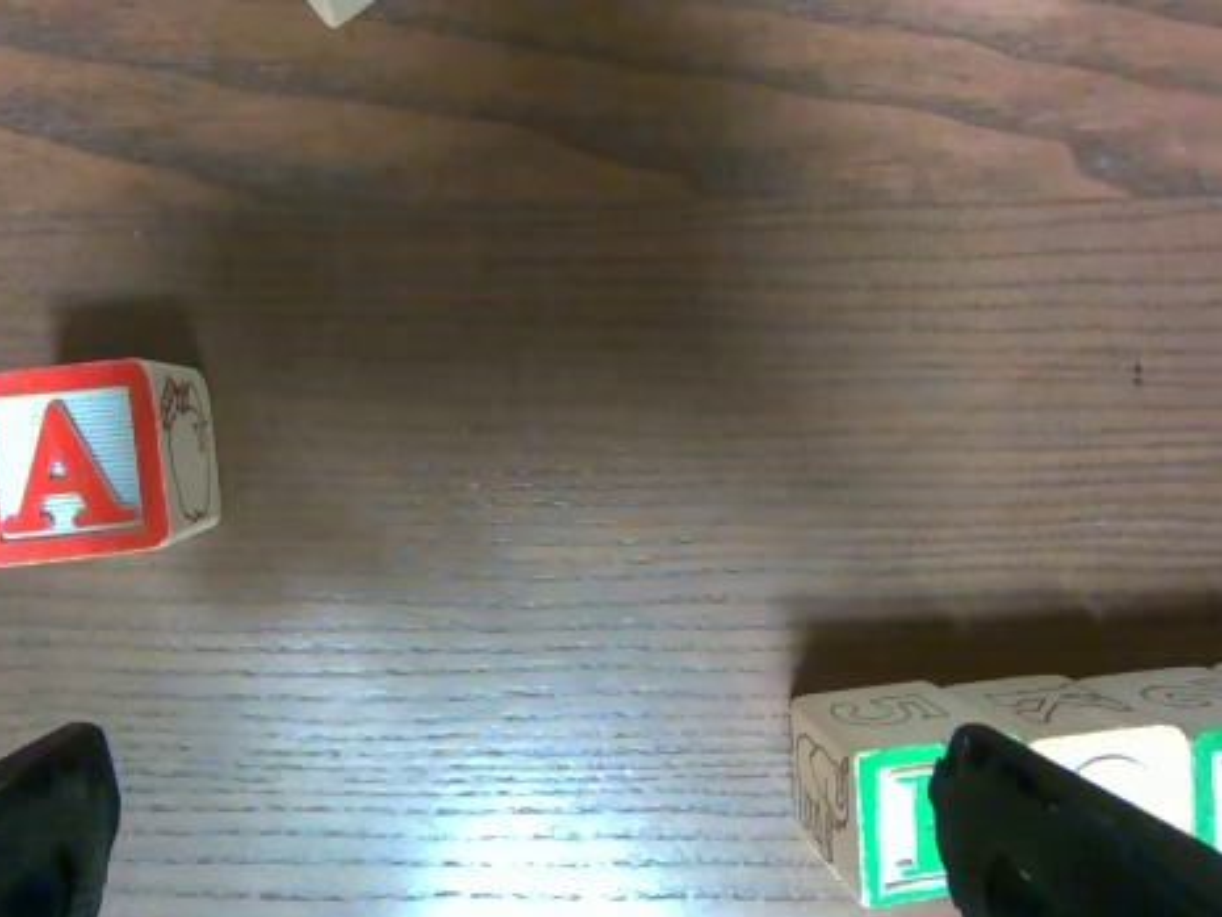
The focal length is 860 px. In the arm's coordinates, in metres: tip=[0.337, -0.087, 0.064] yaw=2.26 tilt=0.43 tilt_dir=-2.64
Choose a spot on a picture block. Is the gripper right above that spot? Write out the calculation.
Picture block: pixel (871, 734)
Going straight down, the gripper lands at: (482, 633)
Gap right in the image: about 0.067 m
Gap up in the image: about -0.013 m
Image right, in the arm's axes = (cos(yaw), sin(yaw)) = (cos(2.26), sin(2.26)) = (-0.636, 0.772)
Image up, in the arm's axes = (-sin(yaw), cos(yaw)) = (-0.772, -0.636)
Move = gap right * image right + gap up * image up = 0.067 * (-0.636, 0.772) + (-0.013) * (-0.772, -0.636) = (-0.033, 0.060) m
Target = tip + move = (0.337, -0.087) + (-0.033, 0.060) = (0.304, -0.027) m
Length of the move = sqrt((-0.033)^2 + 0.060^2) = 0.068 m
Lined up (within 0.02 m)? 0.068 >= 0.02, so no
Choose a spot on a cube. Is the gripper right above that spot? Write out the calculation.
Cube: pixel (1076, 723)
Going straight down, the gripper lands at: (482, 633)
Gap right in the image: about 0.105 m
Gap up in the image: about -0.011 m
Image right, in the arm's axes = (cos(yaw), sin(yaw)) = (cos(2.26), sin(2.26)) = (-0.636, 0.772)
Image up, in the arm's axes = (-sin(yaw), cos(yaw)) = (-0.772, -0.636)
Move = gap right * image right + gap up * image up = 0.105 * (-0.636, 0.772) + (-0.011) * (-0.772, -0.636) = (-0.058, 0.088) m
Target = tip + move = (0.337, -0.087) + (-0.058, 0.088) = (0.279, 0.001) m
Length of the move = sqrt((-0.058)^2 + 0.088^2) = 0.105 m
Lined up (within 0.02 m)? 0.105 >= 0.02, so no
